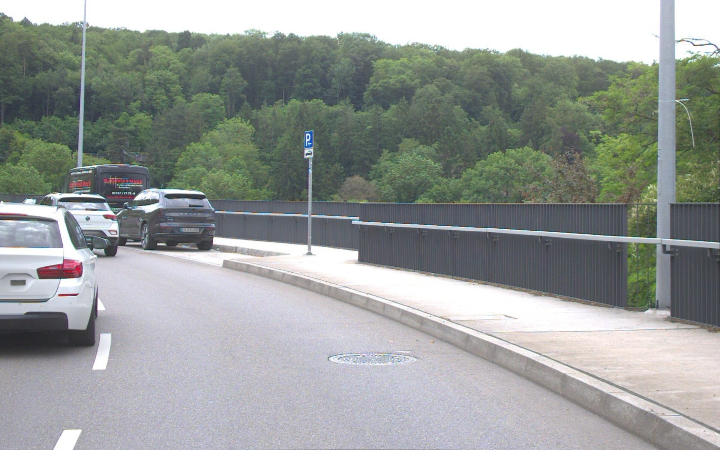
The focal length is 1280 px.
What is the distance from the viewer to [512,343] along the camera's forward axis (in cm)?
1217

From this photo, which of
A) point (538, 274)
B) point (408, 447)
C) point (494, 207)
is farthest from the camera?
point (494, 207)

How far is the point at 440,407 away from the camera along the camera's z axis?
955cm

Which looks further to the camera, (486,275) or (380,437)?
(486,275)

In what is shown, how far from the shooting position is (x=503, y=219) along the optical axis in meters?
20.8

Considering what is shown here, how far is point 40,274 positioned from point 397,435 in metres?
4.46

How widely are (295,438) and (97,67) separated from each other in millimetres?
50248

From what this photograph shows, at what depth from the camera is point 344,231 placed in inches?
1446

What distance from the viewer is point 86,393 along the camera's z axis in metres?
10.1

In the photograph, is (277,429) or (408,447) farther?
(277,429)

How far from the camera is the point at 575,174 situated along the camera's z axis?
25321 mm

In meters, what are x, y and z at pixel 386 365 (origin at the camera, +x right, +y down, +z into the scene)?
(0.27, 1.35, 12.08)

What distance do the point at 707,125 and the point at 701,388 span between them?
1563 cm

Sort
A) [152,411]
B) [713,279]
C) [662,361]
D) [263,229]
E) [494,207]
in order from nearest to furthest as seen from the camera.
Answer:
[152,411], [662,361], [713,279], [494,207], [263,229]

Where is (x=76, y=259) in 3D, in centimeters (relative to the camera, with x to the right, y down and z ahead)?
(-260, 36, 1189)

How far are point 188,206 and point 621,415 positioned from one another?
27.8 meters

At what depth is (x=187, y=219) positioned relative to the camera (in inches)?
1420

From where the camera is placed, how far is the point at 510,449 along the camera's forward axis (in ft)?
26.4

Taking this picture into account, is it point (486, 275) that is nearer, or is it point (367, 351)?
point (367, 351)

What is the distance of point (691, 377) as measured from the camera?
9967mm

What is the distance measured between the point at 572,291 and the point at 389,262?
9389 mm

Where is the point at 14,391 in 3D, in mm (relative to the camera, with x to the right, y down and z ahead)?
(-2760, 1366, 10317)

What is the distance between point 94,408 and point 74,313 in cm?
233
